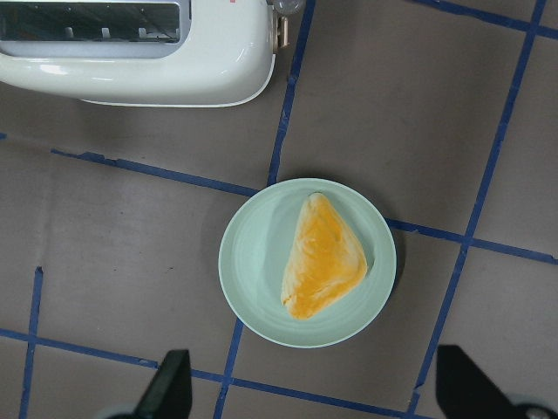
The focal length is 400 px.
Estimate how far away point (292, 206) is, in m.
0.449
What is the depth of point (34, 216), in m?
0.461
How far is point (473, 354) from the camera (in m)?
0.491
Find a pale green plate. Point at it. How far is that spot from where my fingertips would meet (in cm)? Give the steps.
Where the fingertips would meet: at (310, 356), depth ≈ 16.0 cm
Pale green plate: at (256, 243), depth ≈ 45.6 cm
Ahead = object depth - fingertip depth = 45.6 - 16.0 = 29.6 cm
Right of the fingertips ≈ -3.9 cm
Down from the fingertips ≈ -2.0 cm
Distance = √(ahead² + right² + down²) = √(29.6² + (-3.9)² + (-2.0)²) = 29.9 cm
